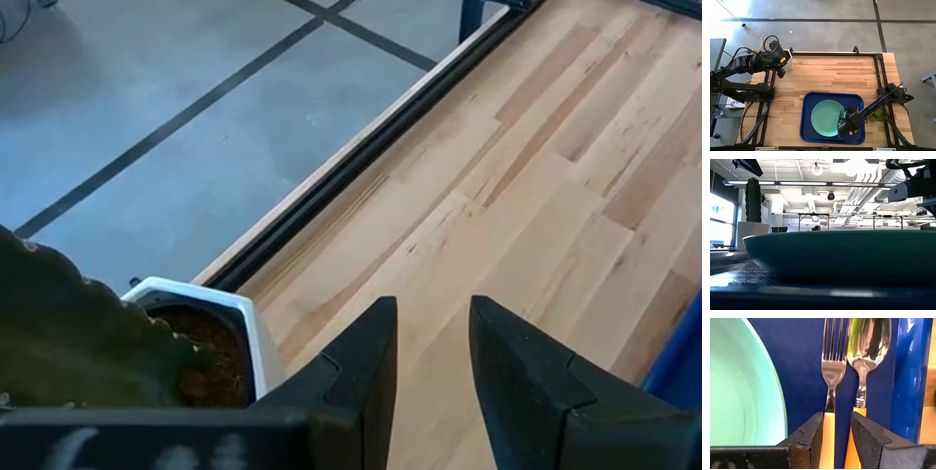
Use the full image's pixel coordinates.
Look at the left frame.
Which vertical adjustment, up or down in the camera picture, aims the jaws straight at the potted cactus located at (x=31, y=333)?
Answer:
Head down to aim at the potted cactus located at (x=31, y=333).
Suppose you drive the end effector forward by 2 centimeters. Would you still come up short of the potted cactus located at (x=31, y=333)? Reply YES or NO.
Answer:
YES
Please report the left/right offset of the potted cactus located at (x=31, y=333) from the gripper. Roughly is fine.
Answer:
I'd say 14 centimeters left.
